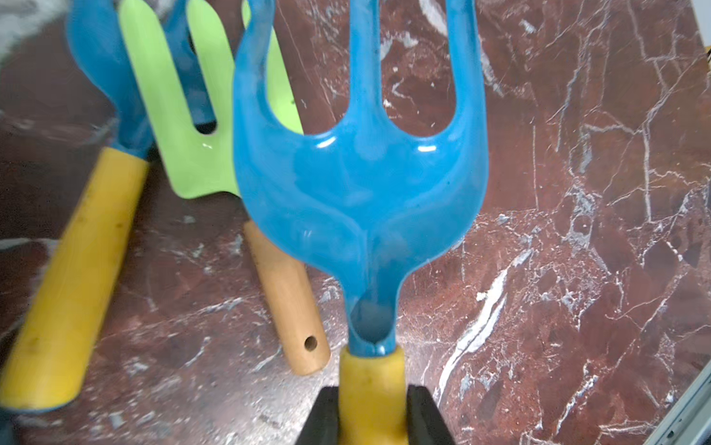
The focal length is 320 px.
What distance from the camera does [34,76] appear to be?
15.3 cm

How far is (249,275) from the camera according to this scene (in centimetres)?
17.9

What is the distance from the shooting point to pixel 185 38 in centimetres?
15.9

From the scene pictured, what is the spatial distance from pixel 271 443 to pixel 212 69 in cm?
18.7

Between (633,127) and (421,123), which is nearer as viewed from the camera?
(421,123)

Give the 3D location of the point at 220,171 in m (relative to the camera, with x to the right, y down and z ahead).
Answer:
(-0.065, -0.023, 0.160)

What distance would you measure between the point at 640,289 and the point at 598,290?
55mm

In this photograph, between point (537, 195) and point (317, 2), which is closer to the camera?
point (317, 2)

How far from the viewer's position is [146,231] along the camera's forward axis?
165 millimetres

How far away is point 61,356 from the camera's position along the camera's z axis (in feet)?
0.447

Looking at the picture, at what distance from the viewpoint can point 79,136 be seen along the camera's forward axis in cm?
15.8

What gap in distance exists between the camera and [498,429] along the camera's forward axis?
227mm

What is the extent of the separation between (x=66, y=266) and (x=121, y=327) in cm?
3.9

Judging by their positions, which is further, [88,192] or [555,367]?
[555,367]

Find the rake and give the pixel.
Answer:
(361,169)

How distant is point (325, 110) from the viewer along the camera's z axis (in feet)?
0.630

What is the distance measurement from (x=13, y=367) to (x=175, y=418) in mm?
68

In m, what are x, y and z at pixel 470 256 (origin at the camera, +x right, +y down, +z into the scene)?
(0.081, 0.022, 0.222)
